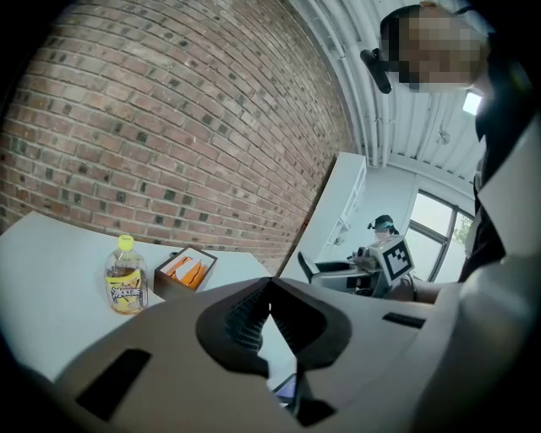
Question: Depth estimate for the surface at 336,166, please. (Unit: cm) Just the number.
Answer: 116.7

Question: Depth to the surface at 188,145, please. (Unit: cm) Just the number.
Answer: 42.4

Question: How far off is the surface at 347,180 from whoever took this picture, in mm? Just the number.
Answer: 1074

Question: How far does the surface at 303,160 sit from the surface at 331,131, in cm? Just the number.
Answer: 52.8

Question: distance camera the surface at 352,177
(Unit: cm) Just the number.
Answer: 104.7

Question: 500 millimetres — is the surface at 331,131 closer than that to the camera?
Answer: no

